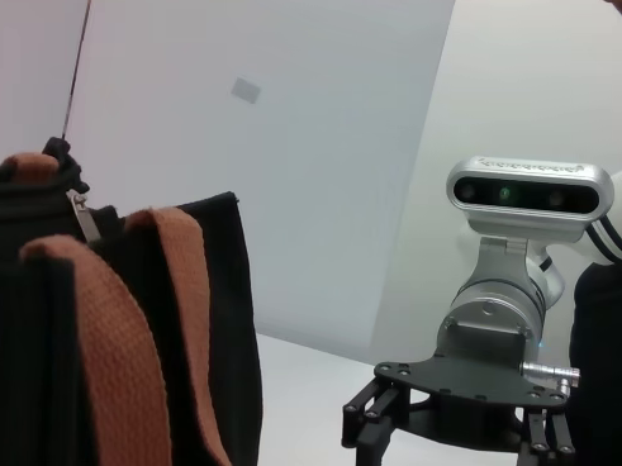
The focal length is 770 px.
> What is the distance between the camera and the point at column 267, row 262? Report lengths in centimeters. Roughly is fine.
88cm
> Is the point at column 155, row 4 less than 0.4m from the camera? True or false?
false
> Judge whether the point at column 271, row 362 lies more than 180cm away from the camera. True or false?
false
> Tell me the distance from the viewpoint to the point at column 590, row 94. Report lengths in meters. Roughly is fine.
1.65m
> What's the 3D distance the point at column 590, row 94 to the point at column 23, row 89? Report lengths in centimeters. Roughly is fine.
124cm
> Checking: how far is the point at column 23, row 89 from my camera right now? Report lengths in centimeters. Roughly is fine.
80cm
